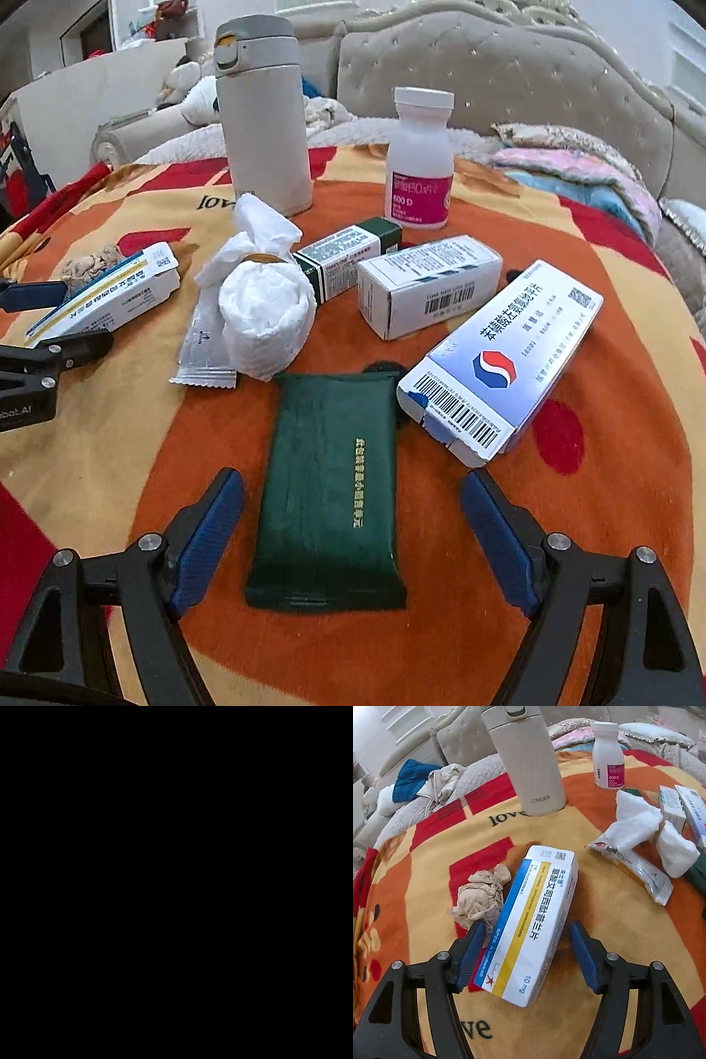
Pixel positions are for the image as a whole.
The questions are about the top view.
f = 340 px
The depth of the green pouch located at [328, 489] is 10.1 cm.
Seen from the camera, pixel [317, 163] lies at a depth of 33.5 cm.
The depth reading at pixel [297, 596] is 8.3 cm.
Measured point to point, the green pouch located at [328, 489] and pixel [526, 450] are 8.0 cm apart.
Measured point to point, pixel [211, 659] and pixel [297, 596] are 4.2 cm apart.
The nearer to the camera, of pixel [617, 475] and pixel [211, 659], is pixel [211, 659].
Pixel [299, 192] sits 24.0 cm from the camera.
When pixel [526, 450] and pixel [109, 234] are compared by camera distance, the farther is pixel [109, 234].
